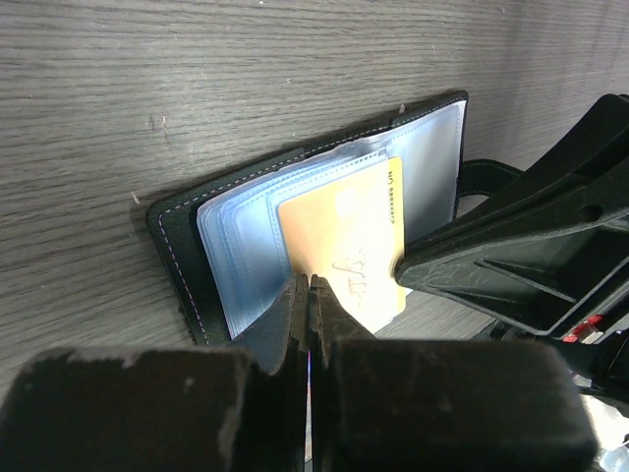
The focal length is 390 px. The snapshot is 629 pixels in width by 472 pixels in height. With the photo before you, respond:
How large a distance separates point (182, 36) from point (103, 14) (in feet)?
0.061

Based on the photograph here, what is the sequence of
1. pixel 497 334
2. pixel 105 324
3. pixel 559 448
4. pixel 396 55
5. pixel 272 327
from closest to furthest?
pixel 559 448 < pixel 272 327 < pixel 105 324 < pixel 396 55 < pixel 497 334

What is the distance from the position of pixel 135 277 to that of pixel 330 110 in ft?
0.288

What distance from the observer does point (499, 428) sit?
3.0cm

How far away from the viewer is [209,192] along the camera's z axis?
0.384ft

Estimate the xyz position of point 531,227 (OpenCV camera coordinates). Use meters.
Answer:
(0.087, -0.004, 0.155)

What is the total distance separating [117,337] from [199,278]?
3.1 centimetres

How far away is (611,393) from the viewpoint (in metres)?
0.328

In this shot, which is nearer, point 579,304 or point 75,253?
point 75,253

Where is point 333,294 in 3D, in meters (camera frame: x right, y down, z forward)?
(0.006, 0.018, 0.121)

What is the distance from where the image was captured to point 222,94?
0.114m

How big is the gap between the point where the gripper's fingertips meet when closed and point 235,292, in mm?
30

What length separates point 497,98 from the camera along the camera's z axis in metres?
0.212

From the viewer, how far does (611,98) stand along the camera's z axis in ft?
0.529

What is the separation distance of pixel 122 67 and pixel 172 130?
0.019 meters

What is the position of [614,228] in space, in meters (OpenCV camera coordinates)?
(0.119, -0.004, 0.152)

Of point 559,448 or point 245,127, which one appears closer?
point 559,448

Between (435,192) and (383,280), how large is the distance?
0.051 meters

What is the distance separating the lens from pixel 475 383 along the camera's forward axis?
0.106ft

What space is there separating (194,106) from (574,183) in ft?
0.509

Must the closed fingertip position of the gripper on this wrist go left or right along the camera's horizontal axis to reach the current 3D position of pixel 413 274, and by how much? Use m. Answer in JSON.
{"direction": "right", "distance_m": 0.047}

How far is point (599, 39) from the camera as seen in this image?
271 millimetres

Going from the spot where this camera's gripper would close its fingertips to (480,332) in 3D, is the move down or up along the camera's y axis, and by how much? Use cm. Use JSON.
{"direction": "down", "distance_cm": 6.2}

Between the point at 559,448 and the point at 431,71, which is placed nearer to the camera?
the point at 559,448

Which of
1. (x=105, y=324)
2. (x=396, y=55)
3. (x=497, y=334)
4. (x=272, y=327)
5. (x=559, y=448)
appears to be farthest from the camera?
(x=497, y=334)

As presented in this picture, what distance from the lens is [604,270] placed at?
6.23 inches

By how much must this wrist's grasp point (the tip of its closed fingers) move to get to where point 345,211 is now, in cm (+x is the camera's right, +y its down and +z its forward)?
(1.5, -2.8, 0.1)
